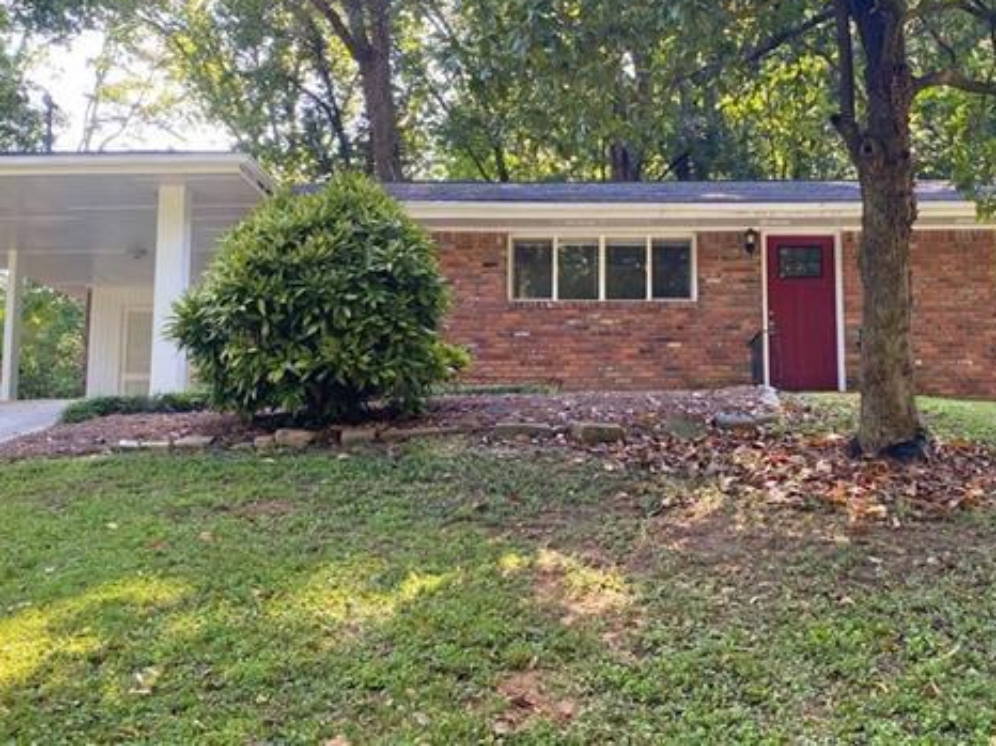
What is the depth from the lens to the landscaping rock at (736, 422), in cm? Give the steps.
Opposite edges: (711, 421), (761, 421)
Actual span parallel to the image plane ≈ 38.6 cm
Span in pixels = 761 − 711 = 50 px
Focal length ≈ 990 px
Distance = focal length × actual span ÷ span in pixels = 990 × 38.6 ÷ 50 = 764.3 cm
